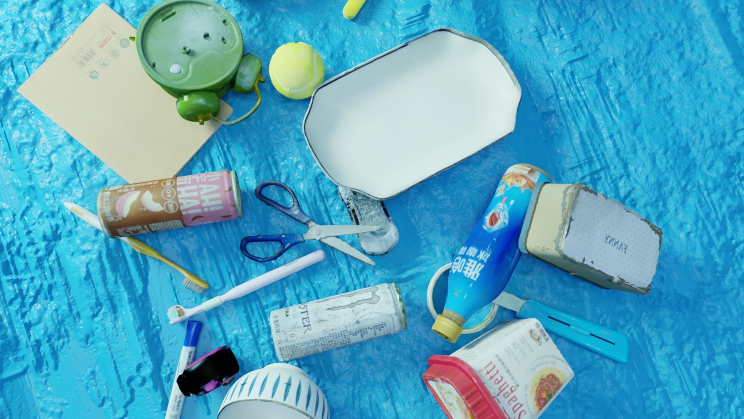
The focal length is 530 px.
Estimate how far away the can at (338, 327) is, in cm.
60.0
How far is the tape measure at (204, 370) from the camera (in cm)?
58.4
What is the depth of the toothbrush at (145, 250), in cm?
61.4
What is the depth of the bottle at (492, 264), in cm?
60.5
